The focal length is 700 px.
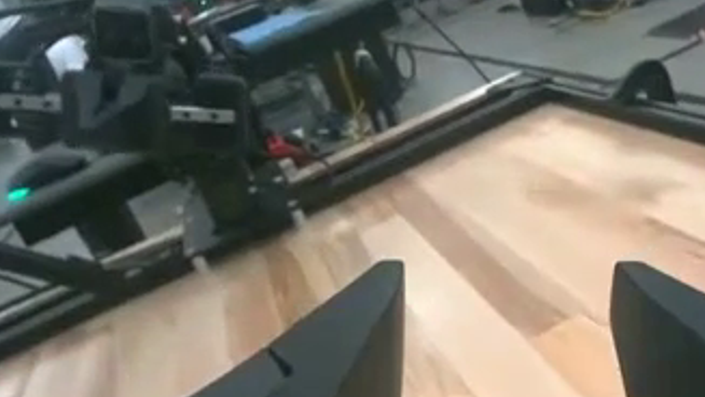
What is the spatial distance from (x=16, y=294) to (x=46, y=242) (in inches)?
16.38

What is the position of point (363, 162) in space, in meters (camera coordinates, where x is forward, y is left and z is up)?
(0.775, -0.014, 0.040)

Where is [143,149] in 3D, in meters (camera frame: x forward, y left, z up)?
(0.546, 0.154, 0.037)

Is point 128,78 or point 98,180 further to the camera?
point 98,180

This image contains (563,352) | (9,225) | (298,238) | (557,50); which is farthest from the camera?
(557,50)

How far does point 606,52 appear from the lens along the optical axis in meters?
3.48

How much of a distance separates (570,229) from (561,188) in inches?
2.76

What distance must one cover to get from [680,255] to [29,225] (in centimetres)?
95.3

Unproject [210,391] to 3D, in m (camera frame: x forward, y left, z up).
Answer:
(0.068, 0.013, -0.018)

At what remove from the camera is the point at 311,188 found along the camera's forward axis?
2.442 ft

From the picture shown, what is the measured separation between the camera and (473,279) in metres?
0.49

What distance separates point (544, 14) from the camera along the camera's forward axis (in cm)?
460.7

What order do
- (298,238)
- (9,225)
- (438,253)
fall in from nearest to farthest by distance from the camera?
(438,253)
(298,238)
(9,225)

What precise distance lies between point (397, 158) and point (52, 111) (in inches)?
13.24

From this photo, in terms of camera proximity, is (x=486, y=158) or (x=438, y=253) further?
(x=486, y=158)

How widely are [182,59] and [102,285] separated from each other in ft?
0.83

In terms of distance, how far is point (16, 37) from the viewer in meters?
0.55

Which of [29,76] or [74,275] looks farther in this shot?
[74,275]

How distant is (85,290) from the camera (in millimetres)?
716

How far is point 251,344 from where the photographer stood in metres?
0.53

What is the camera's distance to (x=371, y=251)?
0.59 metres

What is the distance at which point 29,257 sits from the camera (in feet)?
2.31

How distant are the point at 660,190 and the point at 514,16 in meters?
4.55
